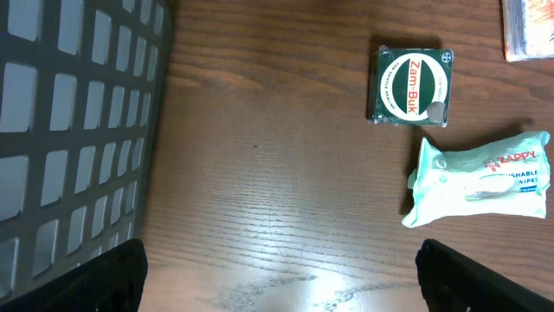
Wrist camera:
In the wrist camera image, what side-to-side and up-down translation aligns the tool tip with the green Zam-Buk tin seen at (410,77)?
11.0 cm to the right, then 2.9 cm up
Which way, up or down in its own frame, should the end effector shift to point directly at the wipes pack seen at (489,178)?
down
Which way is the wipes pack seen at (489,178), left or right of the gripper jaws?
right
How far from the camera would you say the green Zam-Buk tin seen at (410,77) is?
23.1 cm
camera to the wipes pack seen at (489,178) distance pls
22.4 cm
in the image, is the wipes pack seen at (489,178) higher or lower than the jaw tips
higher
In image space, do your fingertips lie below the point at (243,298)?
no
